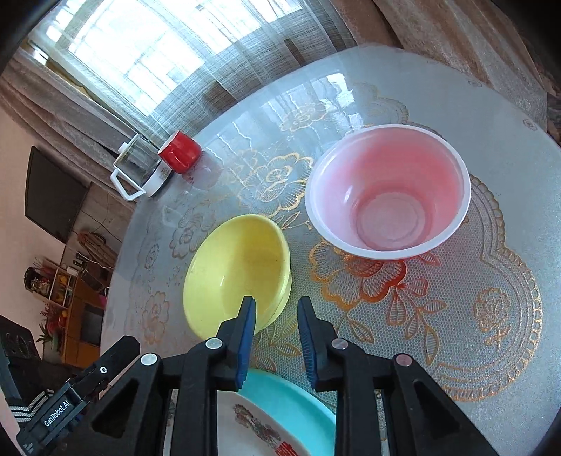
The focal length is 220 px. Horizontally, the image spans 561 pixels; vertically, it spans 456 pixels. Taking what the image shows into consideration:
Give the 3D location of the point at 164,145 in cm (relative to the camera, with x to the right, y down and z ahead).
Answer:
(-27.6, -24.8, 44.4)

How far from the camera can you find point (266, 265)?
204mm

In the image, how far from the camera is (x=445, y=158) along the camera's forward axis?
0.330ft

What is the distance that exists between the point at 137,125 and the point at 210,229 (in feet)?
3.020

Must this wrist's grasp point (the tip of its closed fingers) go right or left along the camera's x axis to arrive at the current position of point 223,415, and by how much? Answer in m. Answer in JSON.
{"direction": "left", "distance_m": 0.040}

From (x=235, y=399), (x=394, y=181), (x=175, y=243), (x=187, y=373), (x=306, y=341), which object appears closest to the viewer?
(x=187, y=373)

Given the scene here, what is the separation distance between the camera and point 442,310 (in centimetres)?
10.8

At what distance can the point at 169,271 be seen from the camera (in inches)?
12.20

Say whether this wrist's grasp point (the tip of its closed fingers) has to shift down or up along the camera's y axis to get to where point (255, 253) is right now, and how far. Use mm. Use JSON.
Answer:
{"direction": "up", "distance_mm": 29}

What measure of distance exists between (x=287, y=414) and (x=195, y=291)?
0.466ft

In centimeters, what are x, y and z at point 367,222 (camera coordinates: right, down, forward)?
(7.8, -1.9, 17.1)

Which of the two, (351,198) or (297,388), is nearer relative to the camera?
(297,388)

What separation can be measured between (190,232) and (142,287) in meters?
0.154

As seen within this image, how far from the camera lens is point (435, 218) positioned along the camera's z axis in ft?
0.426

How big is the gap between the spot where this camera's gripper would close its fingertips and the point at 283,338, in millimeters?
54

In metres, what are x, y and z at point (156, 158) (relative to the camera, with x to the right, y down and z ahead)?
(-0.345, -0.250, 0.520)

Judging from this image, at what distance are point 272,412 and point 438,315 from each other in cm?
12.3

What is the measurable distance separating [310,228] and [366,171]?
2.93 inches

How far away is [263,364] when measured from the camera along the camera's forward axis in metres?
0.162

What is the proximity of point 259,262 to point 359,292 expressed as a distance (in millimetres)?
100

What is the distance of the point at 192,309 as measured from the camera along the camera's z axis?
18.4 cm

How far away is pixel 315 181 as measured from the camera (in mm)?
153

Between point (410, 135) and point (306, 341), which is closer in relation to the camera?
point (306, 341)

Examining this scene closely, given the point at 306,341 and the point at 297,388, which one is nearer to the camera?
the point at 306,341

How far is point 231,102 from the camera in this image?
79.4cm

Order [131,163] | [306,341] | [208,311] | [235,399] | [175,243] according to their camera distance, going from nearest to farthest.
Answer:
[306,341] < [235,399] < [208,311] < [175,243] < [131,163]

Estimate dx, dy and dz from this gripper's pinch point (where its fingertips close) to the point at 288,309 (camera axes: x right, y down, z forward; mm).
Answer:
(9, 17, 46)
